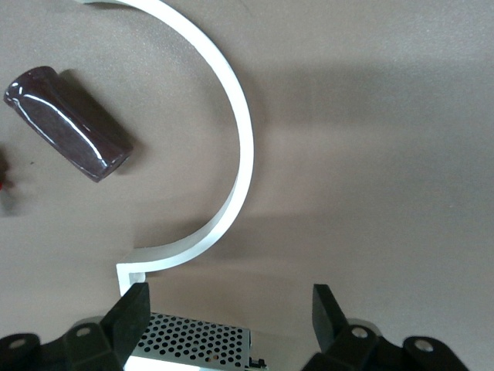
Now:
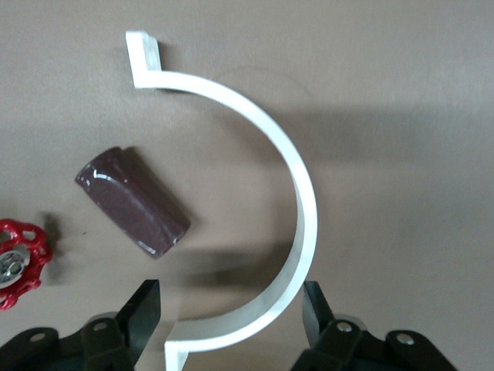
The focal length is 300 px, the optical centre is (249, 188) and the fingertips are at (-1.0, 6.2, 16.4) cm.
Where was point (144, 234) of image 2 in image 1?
[81, 156]
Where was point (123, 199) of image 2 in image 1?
[56, 119]
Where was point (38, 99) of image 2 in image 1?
out of view
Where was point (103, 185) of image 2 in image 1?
[32, 105]
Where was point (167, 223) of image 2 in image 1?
[103, 145]
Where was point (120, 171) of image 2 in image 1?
[50, 91]
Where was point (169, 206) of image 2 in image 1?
[107, 130]
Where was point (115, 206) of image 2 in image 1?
[48, 127]
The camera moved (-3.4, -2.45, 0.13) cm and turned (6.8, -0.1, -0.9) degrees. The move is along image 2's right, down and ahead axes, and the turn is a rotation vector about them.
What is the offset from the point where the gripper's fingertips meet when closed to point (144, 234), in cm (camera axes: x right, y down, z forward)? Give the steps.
In image 1: (81, 156)
Lens distortion: small
Corrected for the turn = (81, 156) rotated by (-6.8, 0.1, 0.9) degrees = (83, 189)
Shift in x = 83 − 144 = -61 px
Pixels from centre = 83 − 249 = -166 px
Depth = (focal length × move right − pixels from centre × move ahead) / shift = (300 × (-3.4) − (-166) × 0.13) / (-61) = (-1020 − (-21.58)) / (-61) = -998.42 / (-61) = 16.4 cm
Right of the camera = (x − centre x) × depth / focal length = (144 − 249) × 16.4 / 300 = -5.7 cm
Down from the camera = (y − centre y) × depth / focal length = (234 − 188) × 16.4 / 300 = 2.5 cm
Offset = (right, down, depth) − fingertips = (-5.7, 2.5, 16.4) − (-1.0, 6.2, 16.4) = (-4.7, -3.7, 0.0) cm
Between the fingers? no
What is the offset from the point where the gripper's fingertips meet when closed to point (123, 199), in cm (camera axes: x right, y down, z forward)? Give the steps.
In image 1: (56, 119)
Lens distortion: small
Corrected for the turn = (56, 119) rotated by (-6.8, 0.1, 0.9) degrees = (61, 153)
Shift in x = 61 − 123 = -62 px
Pixels from centre = 61 − 249 = -188 px
Depth = (focal length × move right − pixels from centre × move ahead) / shift = (300 × (-3.4) − (-188) × 0.13) / (-62) = (-1020 − (-24.44)) / (-62) = -995.56 / (-62) = 16.1 cm
Right of the camera = (x − centre x) × depth / focal length = (123 − 249) × 16.1 / 300 = -6.8 cm
Down from the camera = (y − centre y) × depth / focal length = (199 − 188) × 16.1 / 300 = 0.6 cm
Offset = (right, down, depth) − fingertips = (-6.8, 0.6, 16.1) − (-1.0, 6.2, 16.4) = (-5.8, -5.6, -0.3) cm
Between the fingers? no
